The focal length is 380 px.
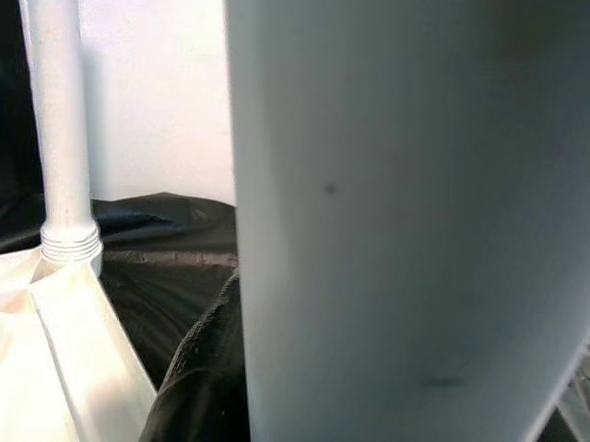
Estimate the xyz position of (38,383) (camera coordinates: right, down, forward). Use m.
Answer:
(-0.193, 0.121, 0.277)

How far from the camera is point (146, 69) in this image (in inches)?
17.10

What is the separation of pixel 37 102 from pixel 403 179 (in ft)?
1.592

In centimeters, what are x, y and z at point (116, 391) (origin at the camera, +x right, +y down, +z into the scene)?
(-15.0, 14.0, 30.6)

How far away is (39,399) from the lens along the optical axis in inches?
10.54

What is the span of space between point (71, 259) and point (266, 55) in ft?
1.456

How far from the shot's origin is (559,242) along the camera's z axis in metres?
0.051

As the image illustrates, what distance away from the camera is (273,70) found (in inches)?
2.08

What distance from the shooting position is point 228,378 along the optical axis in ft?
0.214

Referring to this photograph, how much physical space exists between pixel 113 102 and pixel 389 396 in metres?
0.474

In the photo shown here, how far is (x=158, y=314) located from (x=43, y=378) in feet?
0.406

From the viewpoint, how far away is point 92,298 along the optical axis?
1.253 feet

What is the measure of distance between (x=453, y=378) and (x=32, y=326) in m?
0.376

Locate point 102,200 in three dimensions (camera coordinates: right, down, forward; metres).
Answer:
(-0.255, -0.027, 0.486)

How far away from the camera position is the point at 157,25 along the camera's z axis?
1.361 feet

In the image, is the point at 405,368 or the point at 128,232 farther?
the point at 128,232

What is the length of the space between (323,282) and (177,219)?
1.605 ft

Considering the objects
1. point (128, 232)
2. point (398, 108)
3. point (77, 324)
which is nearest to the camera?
point (398, 108)

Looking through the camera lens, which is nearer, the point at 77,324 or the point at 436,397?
the point at 436,397

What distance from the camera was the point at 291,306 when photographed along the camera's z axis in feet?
0.209

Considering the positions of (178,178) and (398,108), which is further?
(178,178)

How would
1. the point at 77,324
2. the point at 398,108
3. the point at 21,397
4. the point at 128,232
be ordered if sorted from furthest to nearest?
the point at 128,232 > the point at 77,324 > the point at 21,397 > the point at 398,108

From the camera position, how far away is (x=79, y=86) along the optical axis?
1.366 ft
